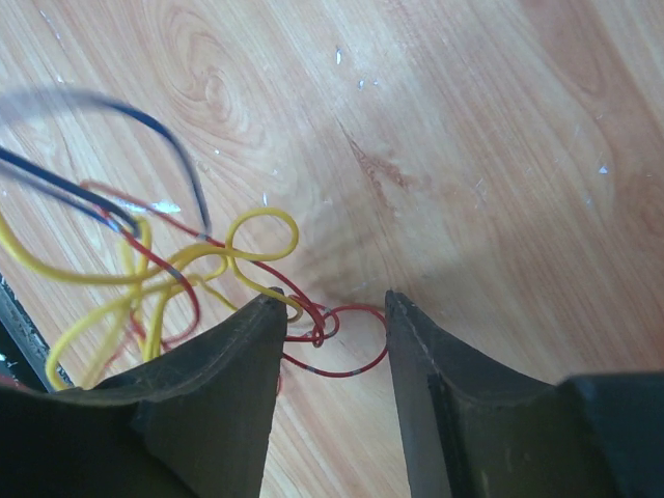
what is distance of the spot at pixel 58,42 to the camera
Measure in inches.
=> 7.0 in
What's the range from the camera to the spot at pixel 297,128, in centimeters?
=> 14.8 cm
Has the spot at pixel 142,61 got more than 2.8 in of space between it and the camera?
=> yes
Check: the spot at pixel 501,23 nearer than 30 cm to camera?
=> yes
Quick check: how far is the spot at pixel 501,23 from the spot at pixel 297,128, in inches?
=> 2.7 in
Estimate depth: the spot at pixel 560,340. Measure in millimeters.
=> 132 mm
